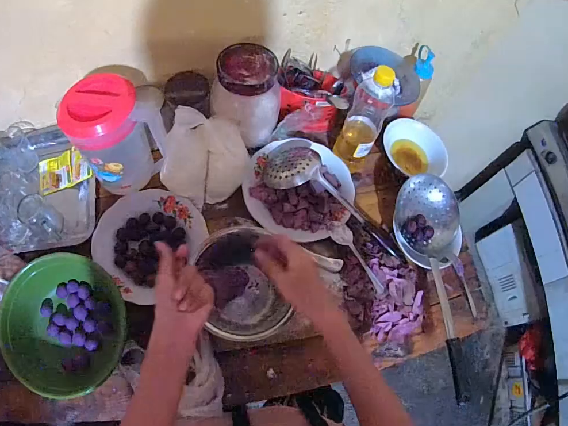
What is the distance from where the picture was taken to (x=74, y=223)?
60.1 centimetres

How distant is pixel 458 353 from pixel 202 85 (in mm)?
1502

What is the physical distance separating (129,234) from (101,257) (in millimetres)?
67

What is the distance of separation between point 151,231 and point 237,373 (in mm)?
291

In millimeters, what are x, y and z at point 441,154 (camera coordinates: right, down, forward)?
(347, -128, 713)

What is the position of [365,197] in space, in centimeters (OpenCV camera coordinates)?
(16.8, -3.2, 71.8)

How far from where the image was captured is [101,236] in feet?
1.877

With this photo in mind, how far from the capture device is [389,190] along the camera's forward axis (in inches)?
29.23

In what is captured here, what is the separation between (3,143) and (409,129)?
2.885ft

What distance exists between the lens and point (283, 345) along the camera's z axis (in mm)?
566

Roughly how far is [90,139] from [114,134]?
39mm

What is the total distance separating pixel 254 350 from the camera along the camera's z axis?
0.549 metres

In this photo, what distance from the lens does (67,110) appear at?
0.443 m

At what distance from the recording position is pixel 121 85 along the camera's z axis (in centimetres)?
46.3

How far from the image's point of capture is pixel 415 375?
1.281 meters

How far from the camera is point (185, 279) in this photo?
1.327 feet

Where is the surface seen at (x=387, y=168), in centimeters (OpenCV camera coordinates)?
(22.9, -9.7, 75.5)

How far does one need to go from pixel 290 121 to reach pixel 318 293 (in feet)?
1.254
